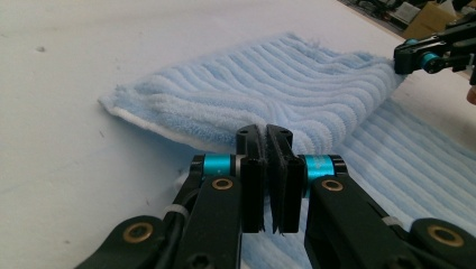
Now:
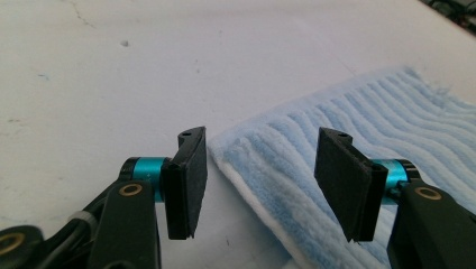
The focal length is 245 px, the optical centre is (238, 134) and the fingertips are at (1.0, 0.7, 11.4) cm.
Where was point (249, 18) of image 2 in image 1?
[169, 19]
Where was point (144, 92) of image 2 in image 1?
[62, 90]
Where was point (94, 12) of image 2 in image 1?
[5, 23]
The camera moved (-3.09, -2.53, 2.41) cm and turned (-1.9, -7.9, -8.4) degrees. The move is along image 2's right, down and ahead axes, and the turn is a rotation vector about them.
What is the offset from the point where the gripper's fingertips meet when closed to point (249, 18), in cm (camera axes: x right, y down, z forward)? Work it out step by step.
Same point in image 1: (169, 19)
Lens distortion: small
Without the rotation = (169, 19) rotated by (1.9, 7.9, 8.4) degrees = (221, 5)
Parallax in x = 221 - 249 = -28 px
Pixels from centre = 221 - 238 = -17 px
Depth = (focal length × move right - pixels from centre × move ahead) / parallax = (245 × (-3.09) - (-17) × 2.41) / (-28) = (-757.05 - (-40.97)) / (-28) = -716.08 / (-28) = 25.6 cm
Right of the camera ≈ 1.2 cm
Down from the camera ≈ -12.3 cm
Offset = (right, down, depth) - fingertips = (1.2, -12.3, 25.6) - (1.0, 0.7, 11.4) = (0.2, -13.0, 14.2) cm
Between the fingers? no
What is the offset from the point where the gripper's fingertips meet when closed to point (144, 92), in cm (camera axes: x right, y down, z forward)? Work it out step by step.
Same point in image 1: (62, 90)
Lens distortion: small
Without the rotation = (62, 90) rotated by (1.9, 7.9, 8.4) degrees = (116, 64)
Parallax in x = 116 - 144 = -28 px
Pixels from centre = 116 - 238 = -122 px
Depth = (focal length × move right - pixels from centre × move ahead) / parallax = (245 × (-3.09) - (-122) × 2.41) / (-28) = (-757.05 - (-294.02)) / (-28) = -463.03 / (-28) = 16.5 cm
Right of the camera = (x - centre x) × depth / focal length = (144 - 238) × 16.5 / 245 = -6.3 cm
Down from the camera = (y - centre y) × depth / focal length = (92 - 134) × 16.5 / 245 = -2.8 cm
Offset = (right, down, depth) - fingertips = (-6.3, -2.8, 16.5) - (1.0, 0.7, 11.4) = (-7.3, -3.5, 5.1) cm
Between the fingers? no
